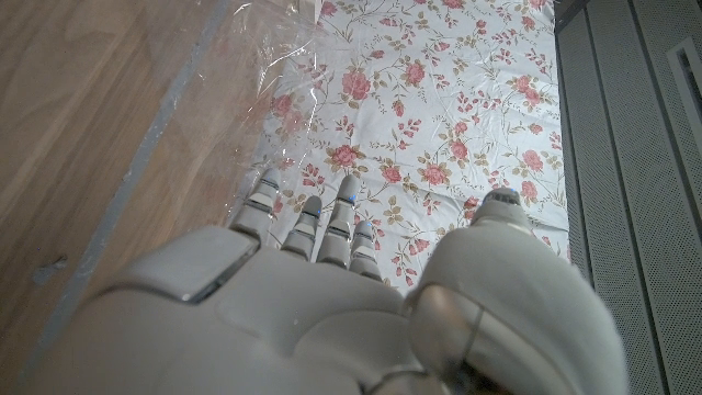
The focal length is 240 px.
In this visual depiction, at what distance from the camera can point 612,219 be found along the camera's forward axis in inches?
44.95

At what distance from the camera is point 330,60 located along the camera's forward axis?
0.68 meters

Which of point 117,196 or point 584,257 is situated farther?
point 584,257

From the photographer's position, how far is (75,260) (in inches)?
8.06

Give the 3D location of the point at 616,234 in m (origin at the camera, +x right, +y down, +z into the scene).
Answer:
(1.195, 0.120, 1.115)

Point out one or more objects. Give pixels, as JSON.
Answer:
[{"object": "film", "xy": [269, 60]}]

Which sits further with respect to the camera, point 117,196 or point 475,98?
point 475,98

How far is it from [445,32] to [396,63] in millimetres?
213

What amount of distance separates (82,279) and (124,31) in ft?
0.66

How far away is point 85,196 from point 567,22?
2508 mm

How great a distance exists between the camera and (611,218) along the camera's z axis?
3.761ft

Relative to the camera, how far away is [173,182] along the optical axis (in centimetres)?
30.8

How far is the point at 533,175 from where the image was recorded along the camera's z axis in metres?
0.69

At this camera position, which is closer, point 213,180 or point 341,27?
point 213,180

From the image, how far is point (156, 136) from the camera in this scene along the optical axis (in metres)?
0.26

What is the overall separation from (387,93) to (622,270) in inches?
50.01

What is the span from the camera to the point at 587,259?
120.2 cm

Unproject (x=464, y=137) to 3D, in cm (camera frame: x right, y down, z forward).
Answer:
(30.5, -17.7, 68.6)
